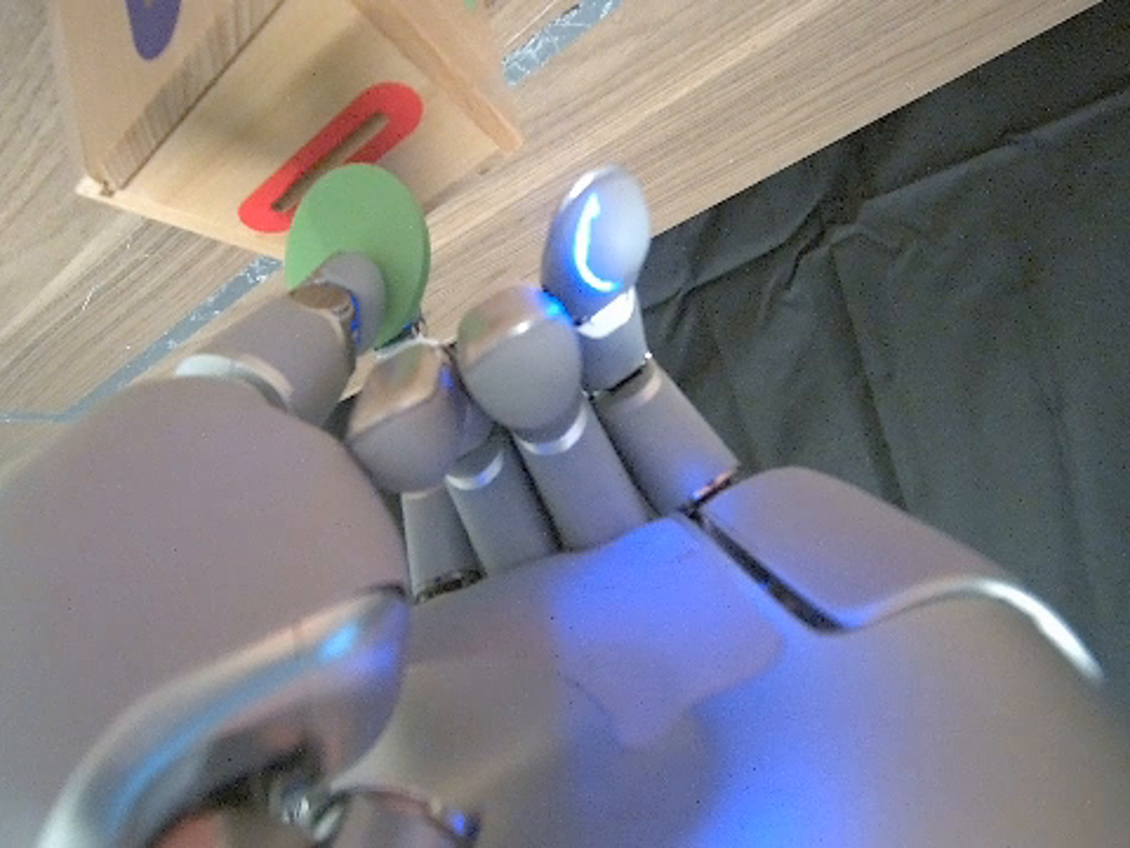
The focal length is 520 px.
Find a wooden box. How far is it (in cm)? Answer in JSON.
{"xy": [236, 95], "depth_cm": 12.0}
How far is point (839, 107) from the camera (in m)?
0.378
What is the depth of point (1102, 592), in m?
0.399
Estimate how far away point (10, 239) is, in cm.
25.1
